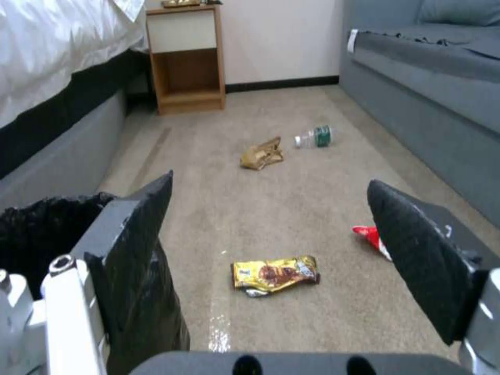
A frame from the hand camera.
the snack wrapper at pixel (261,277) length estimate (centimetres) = 20
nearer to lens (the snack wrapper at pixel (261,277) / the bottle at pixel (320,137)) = snack wrapper
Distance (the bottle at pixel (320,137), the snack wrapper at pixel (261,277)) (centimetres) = 65
